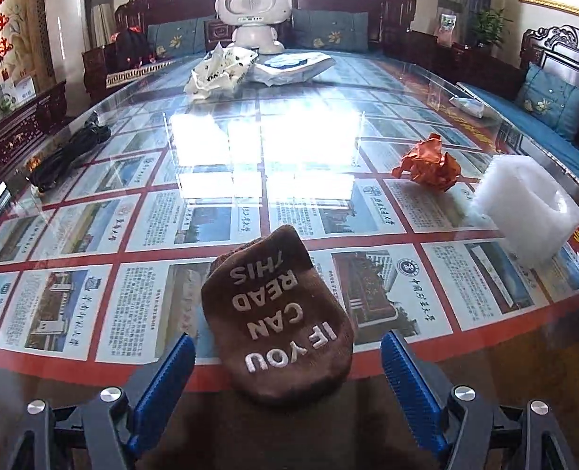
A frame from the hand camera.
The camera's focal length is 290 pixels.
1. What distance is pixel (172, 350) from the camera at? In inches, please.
3.8 inches
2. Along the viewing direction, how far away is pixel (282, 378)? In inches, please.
4.4 inches
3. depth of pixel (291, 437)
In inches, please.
4.0 inches
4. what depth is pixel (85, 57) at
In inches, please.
49.5 inches
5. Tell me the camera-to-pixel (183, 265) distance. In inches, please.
6.8 inches
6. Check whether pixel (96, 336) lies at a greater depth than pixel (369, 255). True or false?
false
